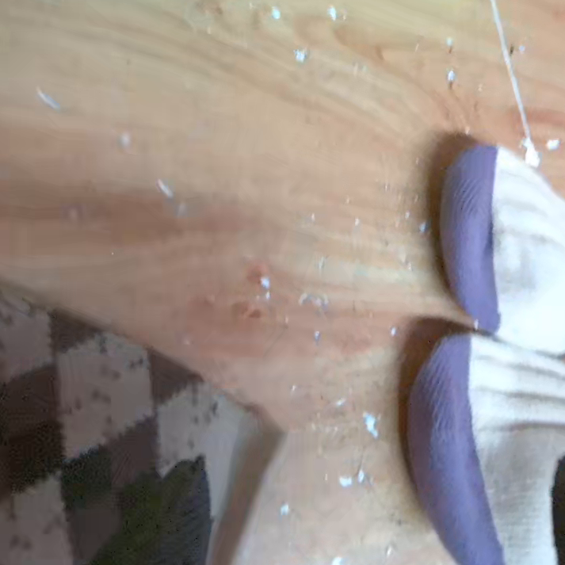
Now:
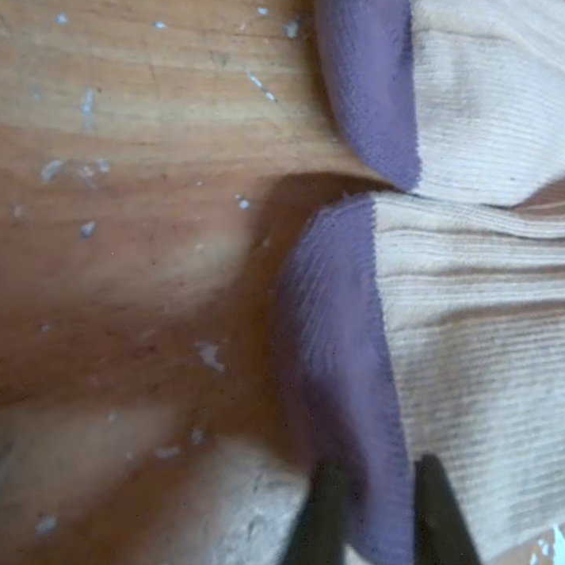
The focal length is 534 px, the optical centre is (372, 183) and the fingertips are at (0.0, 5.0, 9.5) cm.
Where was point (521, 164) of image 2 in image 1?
[563, 326]
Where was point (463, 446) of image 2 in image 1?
[528, 510]
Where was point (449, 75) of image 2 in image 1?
[516, 262]
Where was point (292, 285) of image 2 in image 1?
[426, 384]
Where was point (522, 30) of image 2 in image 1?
[563, 235]
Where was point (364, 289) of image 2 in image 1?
[464, 396]
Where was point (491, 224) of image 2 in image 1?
[544, 365]
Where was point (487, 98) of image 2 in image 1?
[541, 279]
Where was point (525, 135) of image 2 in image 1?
out of view
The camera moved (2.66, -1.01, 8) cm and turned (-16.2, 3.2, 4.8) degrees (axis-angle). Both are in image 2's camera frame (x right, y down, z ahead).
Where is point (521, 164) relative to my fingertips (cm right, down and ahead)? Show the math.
Same point in image 1: (563, 326)
Lens distortion: small
Without the rotation = (563, 326) rotated by (16.2, -3.2, -4.8) degrees = (529, 156)
Parallax in x = 529 - 521 = 8 px, too small to triangulate
Estimated depth ~ 15.2 cm
Right of the camera = (x - centre x) * depth / focal length = (521 - 372) * 15.2 / 534 = 4.2 cm
Down from the camera = (y - centre y) * depth / focal length = (164 - 183) * 15.2 / 534 = -0.5 cm
From the fingertips = (right, down, depth) - fingertips = (4.2, -0.5, 15.2) - (0.0, 5.0, 9.5) = (4.2, -5.5, 5.7) cm
Between the fingers? no
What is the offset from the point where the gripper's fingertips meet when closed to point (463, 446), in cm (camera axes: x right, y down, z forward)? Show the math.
Same point in image 1: (528, 510)
Lens distortion: small, but non-square pixels can throw off triangulation
Estimated depth ~ 11.6 cm
Right of the camera ~ 2.0 cm
Down from the camera ~ 5.4 cm
From the fingertips = (right, down, depth) - fingertips = (2.0, 5.4, 11.6) - (0.0, 5.0, 9.5) = (2.0, 0.4, 2.1) cm
Between the fingers? no
